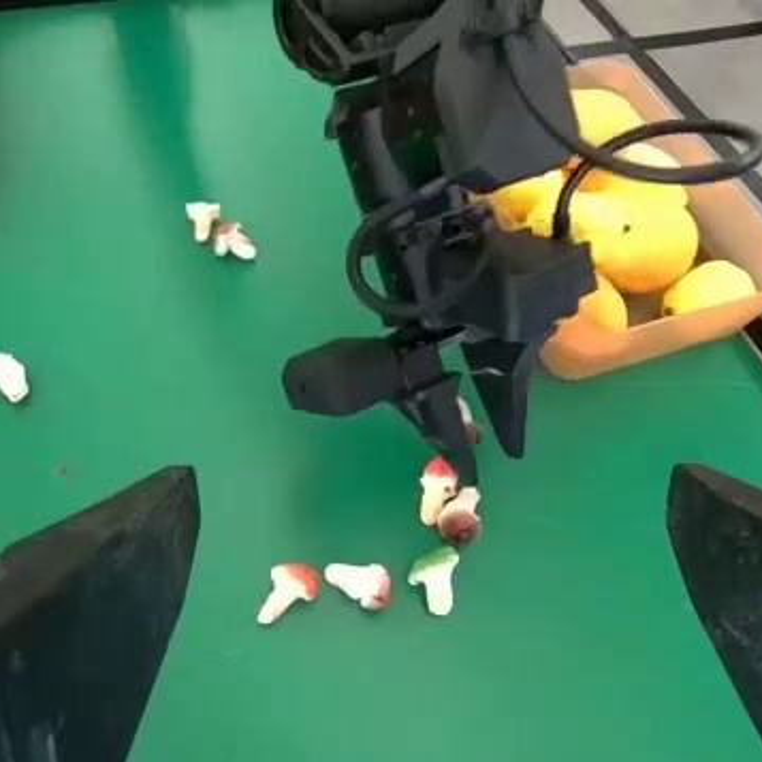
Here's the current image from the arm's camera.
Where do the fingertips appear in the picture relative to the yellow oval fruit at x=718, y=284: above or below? Below.
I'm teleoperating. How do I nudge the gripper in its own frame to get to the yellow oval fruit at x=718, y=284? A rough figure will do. 23 centimetres right, 5 centimetres down, 38 centimetres forward.
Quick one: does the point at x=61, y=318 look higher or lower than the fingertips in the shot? Higher.
